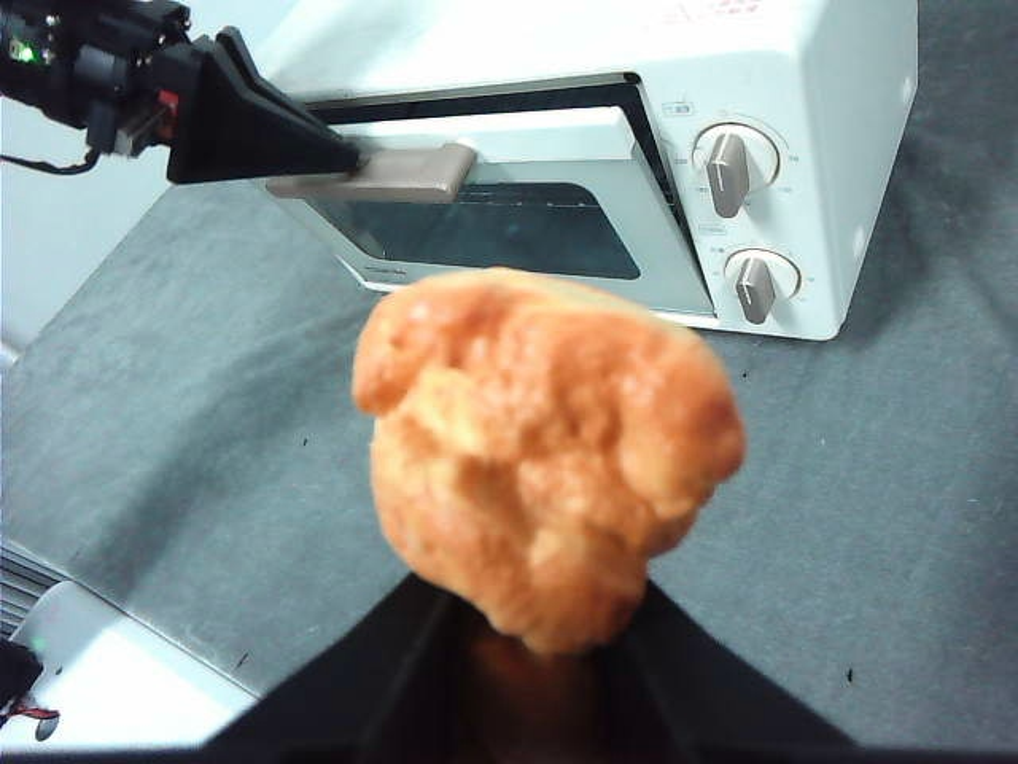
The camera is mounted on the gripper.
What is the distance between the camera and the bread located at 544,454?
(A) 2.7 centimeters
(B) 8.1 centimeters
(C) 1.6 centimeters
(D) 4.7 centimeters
B

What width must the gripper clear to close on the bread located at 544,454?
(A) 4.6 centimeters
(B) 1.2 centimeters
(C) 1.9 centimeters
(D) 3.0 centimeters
A

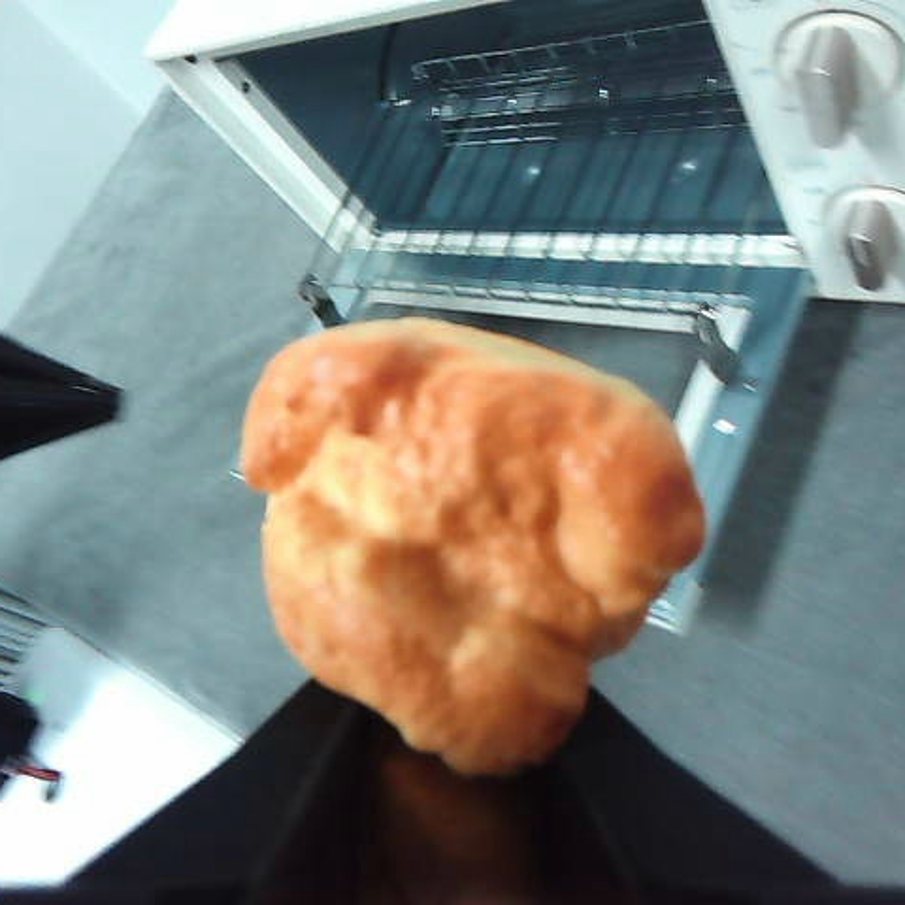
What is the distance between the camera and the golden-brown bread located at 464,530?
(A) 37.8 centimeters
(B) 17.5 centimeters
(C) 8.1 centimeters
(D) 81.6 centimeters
C

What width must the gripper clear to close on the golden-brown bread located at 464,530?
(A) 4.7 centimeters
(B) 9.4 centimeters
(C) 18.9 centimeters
A

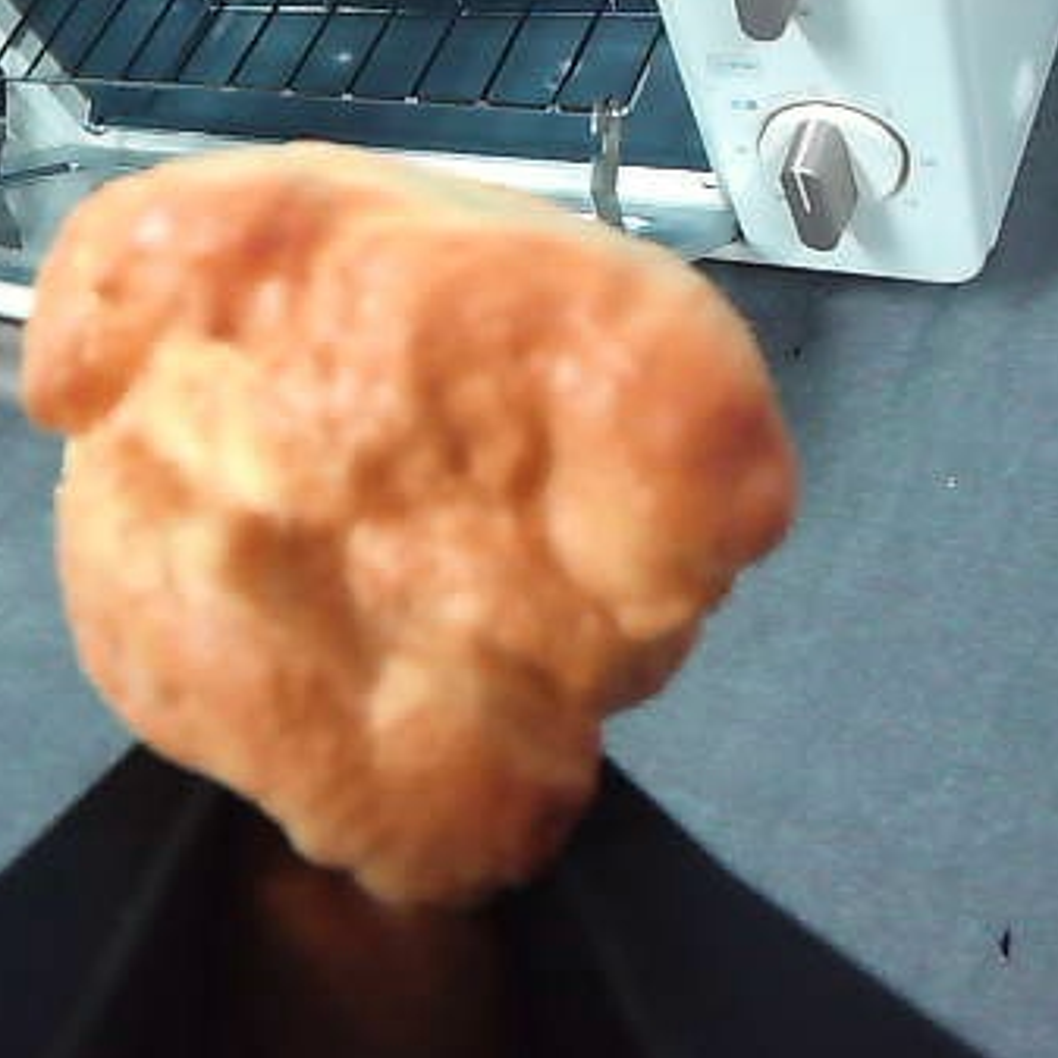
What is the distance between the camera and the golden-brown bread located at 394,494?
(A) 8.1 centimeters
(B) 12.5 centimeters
A

